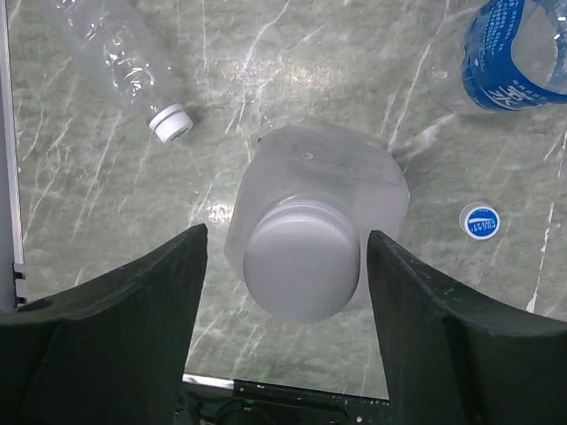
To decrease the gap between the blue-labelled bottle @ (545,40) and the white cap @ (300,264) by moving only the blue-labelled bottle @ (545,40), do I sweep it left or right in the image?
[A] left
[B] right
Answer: [A] left
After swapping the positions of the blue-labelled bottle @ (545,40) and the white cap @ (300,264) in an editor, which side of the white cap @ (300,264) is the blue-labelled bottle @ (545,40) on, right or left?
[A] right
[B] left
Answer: [B] left
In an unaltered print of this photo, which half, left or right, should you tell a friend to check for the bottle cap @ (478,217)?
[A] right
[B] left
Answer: [A] right
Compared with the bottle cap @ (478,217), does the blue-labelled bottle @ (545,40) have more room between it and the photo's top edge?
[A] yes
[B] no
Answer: [B] no
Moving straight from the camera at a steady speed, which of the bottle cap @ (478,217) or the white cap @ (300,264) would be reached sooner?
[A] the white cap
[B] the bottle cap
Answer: [A] the white cap
